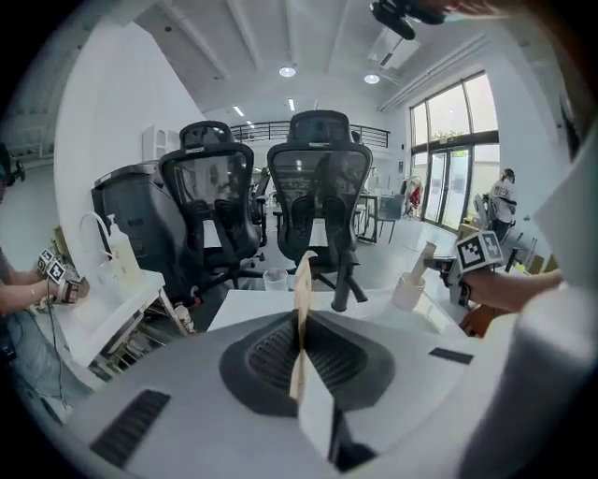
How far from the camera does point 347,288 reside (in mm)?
351

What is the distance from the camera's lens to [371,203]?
6.932 feet

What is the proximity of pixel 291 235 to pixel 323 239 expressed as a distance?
0.198m

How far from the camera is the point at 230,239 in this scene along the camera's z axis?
31.20 inches

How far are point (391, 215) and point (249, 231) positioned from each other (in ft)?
7.262

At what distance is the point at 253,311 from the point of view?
0.366 m

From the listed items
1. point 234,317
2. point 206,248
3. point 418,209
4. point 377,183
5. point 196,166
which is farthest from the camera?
point 377,183

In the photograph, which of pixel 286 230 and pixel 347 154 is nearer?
pixel 347 154

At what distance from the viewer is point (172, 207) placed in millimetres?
689

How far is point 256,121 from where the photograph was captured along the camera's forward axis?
14.835 feet

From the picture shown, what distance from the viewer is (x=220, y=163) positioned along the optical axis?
23.06 inches

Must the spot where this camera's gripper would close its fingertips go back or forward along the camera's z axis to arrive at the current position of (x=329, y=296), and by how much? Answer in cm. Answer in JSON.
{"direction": "forward", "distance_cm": 32.0}

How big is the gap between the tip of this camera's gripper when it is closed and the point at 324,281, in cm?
104.4

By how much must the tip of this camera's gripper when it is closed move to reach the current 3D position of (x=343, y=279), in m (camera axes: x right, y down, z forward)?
(0.103, 0.045, 0.233)

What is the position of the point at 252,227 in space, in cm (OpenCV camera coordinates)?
(-29.0, -8.0, 84.4)

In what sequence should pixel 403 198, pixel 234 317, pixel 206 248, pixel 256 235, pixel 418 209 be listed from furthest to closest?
1. pixel 418 209
2. pixel 403 198
3. pixel 256 235
4. pixel 206 248
5. pixel 234 317

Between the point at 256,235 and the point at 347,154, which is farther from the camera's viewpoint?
the point at 256,235

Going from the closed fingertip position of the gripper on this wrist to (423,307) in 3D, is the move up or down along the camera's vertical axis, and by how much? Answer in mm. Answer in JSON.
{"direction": "down", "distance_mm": 162}

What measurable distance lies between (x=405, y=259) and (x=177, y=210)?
2.466 metres

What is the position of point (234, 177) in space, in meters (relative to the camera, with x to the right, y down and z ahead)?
(-0.329, -0.323, 0.645)

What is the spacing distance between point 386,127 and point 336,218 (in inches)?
264.19

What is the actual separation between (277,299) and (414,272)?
0.427 meters

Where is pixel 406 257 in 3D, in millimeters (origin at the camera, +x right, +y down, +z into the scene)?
(1530, 244, 1727)

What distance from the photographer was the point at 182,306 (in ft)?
2.141

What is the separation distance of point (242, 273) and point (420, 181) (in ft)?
18.489

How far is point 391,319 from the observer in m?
0.328

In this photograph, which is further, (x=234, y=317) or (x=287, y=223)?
(x=287, y=223)
